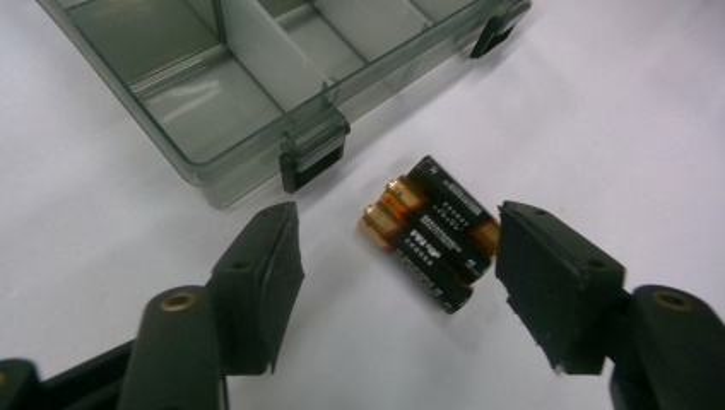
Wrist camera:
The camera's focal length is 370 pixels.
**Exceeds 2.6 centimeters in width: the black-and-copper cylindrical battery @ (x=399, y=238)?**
No

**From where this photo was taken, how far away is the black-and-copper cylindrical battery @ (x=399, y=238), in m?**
About 0.14 meters

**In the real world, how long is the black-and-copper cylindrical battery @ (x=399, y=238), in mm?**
About 50 millimeters

